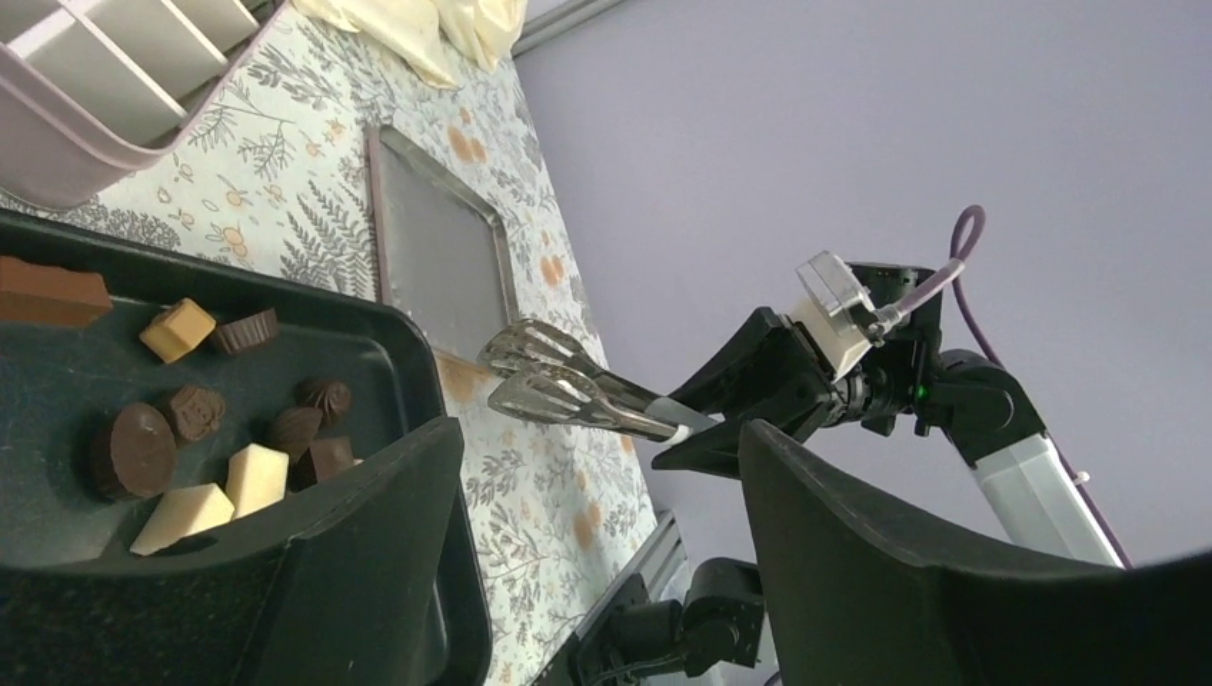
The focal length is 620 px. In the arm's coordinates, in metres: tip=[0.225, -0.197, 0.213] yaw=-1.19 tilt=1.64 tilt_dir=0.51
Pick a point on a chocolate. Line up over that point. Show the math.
Chocolate: pixel (132, 456)
Spot straight below the gripper: (69, 602)
Error right in the image ≈ -0.018 m (as if seen from straight overhead; perspective puts the point's pixel right of the landing spot)
Error up in the image ≈ 0.045 m
Image right, in the arm's axes = (cos(yaw), sin(yaw)) = (cos(-1.19), sin(-1.19)) = (0.372, -0.928)
Image up, in the arm's axes = (-sin(yaw), cos(yaw)) = (0.928, 0.372)
Move = error right × image right + error up × image up = -0.018 × (0.372, -0.928) + 0.045 × (0.928, 0.372) = (0.035, 0.033) m
Goal = tip + move = (0.225, -0.197) + (0.035, 0.033) = (0.260, -0.164) m
Distance to move = √(0.035² + 0.033²) = 0.048 m
Lined up before moving (within 0.02 m)? 0.048 ≥ 0.02, so no
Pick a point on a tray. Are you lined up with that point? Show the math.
Tray: pixel (439, 227)
Spot straight below the gripper: (69, 602)
Error right in the image ≈ 0.079 m
Error up in the image ≈ 0.362 m
Image right, in the arm's axes = (cos(yaw), sin(yaw)) = (cos(-1.19), sin(-1.19)) = (0.372, -0.928)
Image up, in the arm's axes = (-sin(yaw), cos(yaw)) = (0.928, 0.372)
Move = error right × image right + error up × image up = 0.079 × (0.372, -0.928) + 0.362 × (0.928, 0.372) = (0.365, 0.061) m
Goal = tip + move = (0.225, -0.197) + (0.365, 0.061) = (0.590, -0.136) m
Distance to move = √(0.365² + 0.061²) = 0.370 m
Lined up (within 0.02 m)? 0.370 ≥ 0.02, so no
